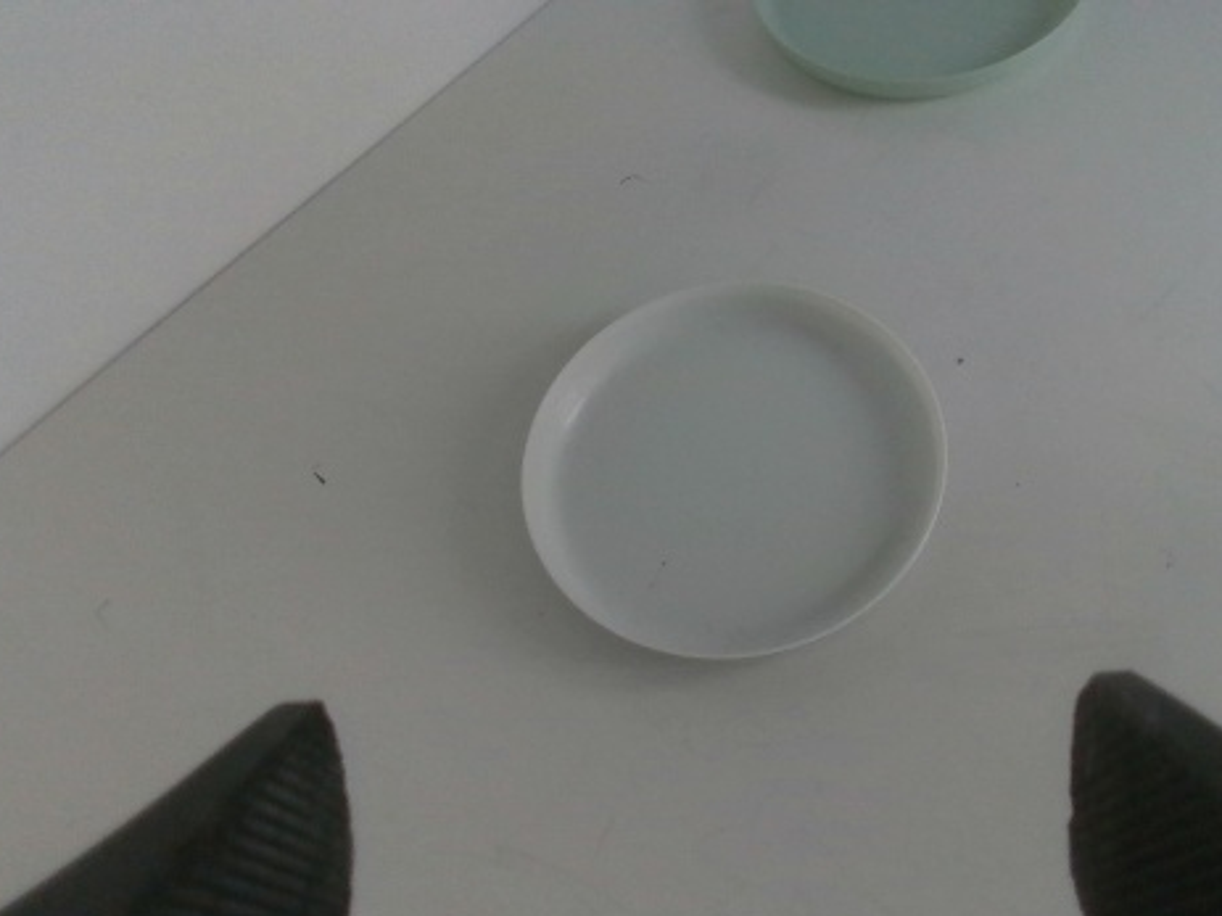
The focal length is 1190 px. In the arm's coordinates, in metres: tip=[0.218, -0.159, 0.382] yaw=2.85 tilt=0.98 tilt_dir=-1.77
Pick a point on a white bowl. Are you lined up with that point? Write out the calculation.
White bowl: at (729, 471)
Where the gripper would land if lowered vertically: below the image
Error right in the image ≈ -0.030 m
Error up in the image ≈ 0.267 m
Image right, in the arm's axes = (cos(yaw), sin(yaw)) = (cos(2.85), sin(2.85)) = (-0.958, 0.287)
Image up, in the arm's axes = (-sin(yaw), cos(yaw)) = (-0.287, -0.958)
Move = error right * image right + error up * image up = -0.030 * (-0.958, 0.287) + 0.267 * (-0.287, -0.958) = (-0.048, -0.264) m
New position = tip + move = (0.218, -0.159) + (-0.048, -0.264) = (0.170, -0.423) m
Distance to move = sqrt((-0.048)^2 + (-0.264)^2) = 0.268 m
Lined up (within 0.02 m)? 0.268 >= 0.02, so no
